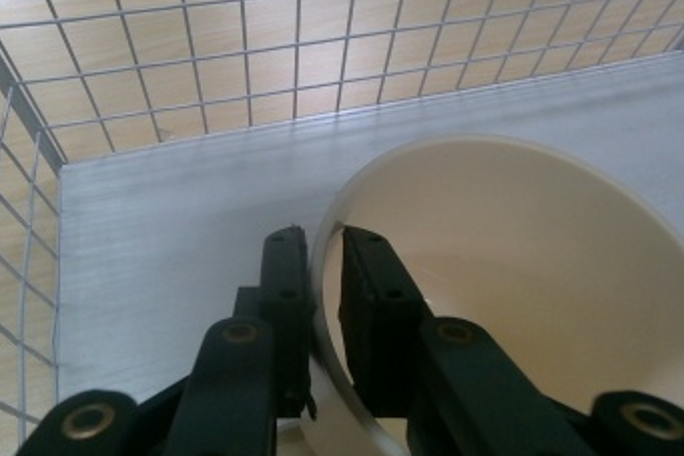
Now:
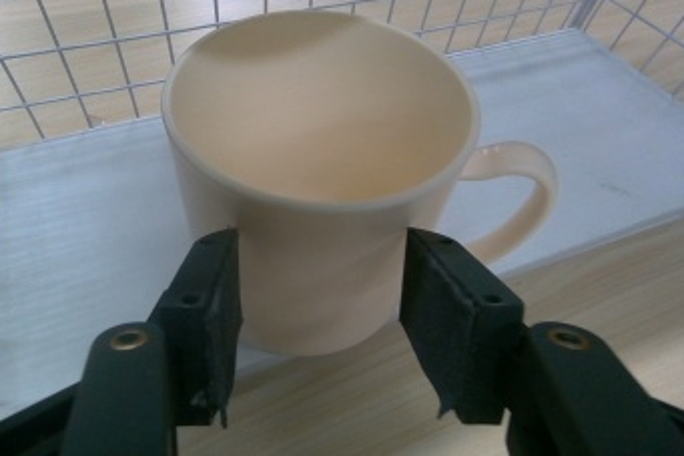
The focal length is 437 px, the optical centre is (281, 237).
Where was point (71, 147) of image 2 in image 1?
[141, 163]
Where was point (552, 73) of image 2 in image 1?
[653, 103]
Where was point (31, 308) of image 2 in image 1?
[99, 331]
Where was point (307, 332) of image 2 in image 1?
hidden
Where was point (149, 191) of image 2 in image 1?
[218, 215]
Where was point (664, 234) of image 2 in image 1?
out of view
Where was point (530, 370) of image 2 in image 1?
on the gripper
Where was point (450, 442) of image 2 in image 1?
out of view
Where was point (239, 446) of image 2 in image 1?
out of view
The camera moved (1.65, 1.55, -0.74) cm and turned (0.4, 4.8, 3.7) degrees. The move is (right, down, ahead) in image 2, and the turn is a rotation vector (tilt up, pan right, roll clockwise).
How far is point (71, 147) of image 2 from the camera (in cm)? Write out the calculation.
Same point in image 1: (141, 163)
Lens distortion: small
With the camera's turn undone = (141, 163) rotated by (-0.4, -4.8, -3.7) degrees = (95, 175)
Parallax in y = 175 - 147 = 28 px
Pixels from centre = 175 - 237 = -62 px
Depth = (focal length × move down - pixels from centre × move ahead) / parallax = (437 × 1.55 - (-62) × (-0.74)) / 28 = (677.35 - 45.88) / 28 = 631.47 / 28 = 22.6 cm
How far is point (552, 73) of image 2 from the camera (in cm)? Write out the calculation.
Same point in image 1: (653, 103)
Lens distortion: small
With the camera's turn undone = (653, 103) rotated by (-0.4, -4.8, -3.7) degrees = (585, 94)
Parallax in x = 585 - 552 = 33 px
Pixels from centre = 585 - 281 = 304 px
Depth = (focal length × move right - pixels from centre × move ahead) / parallax = (437 × 1.65 - 304 × (-0.74)) / 33 = (721.05 - (-224.96)) / 33 = 946.01 / 33 = 28.7 cm
